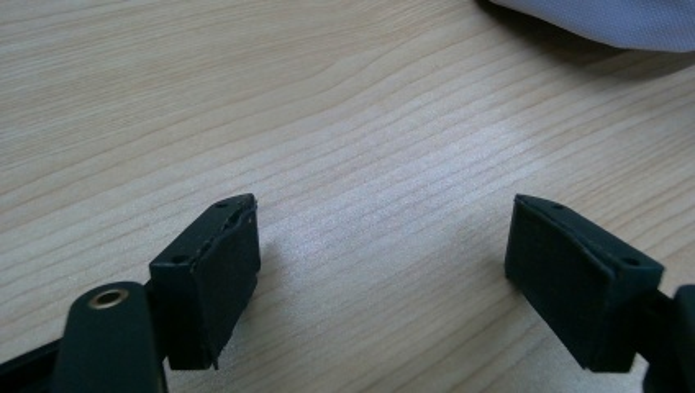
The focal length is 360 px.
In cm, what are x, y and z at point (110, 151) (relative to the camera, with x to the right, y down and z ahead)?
(-8.4, -1.6, 12.5)

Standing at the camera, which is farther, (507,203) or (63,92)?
(63,92)

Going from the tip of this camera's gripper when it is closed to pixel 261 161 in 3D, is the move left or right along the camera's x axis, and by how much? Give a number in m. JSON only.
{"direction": "left", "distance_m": 0.039}

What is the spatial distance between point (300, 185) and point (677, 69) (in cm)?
16.1

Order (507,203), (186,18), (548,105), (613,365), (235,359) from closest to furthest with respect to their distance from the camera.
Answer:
(613,365)
(235,359)
(507,203)
(548,105)
(186,18)

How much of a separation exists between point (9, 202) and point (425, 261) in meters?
0.13

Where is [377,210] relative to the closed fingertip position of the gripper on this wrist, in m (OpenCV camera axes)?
(0.000, -0.003, 0.000)

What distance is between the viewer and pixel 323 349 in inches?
3.69

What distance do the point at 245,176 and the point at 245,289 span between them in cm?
4.7

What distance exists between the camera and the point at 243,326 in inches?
3.79

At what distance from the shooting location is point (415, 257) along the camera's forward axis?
10.6 centimetres

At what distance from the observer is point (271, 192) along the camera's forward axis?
0.383 ft

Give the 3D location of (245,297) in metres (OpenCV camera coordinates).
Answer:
(-0.026, 0.025, 0.089)

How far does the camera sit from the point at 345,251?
107mm

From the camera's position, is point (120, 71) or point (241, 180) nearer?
point (241, 180)

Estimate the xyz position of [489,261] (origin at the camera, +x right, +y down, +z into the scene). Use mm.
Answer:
(42, 19, 106)

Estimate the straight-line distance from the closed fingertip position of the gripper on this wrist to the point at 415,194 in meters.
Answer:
0.01

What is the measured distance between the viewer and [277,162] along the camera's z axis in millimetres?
123

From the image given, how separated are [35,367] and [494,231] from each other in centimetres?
11.1

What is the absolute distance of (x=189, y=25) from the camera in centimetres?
15.9

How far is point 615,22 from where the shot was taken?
0.412ft

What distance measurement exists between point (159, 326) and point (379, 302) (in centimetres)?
5.6

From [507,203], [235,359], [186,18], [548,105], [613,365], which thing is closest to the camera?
[613,365]

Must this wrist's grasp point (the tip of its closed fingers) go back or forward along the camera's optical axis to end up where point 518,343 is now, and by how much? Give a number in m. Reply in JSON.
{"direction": "back", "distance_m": 0.019}

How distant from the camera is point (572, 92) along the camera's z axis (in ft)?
0.46

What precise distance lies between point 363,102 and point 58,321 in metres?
0.12
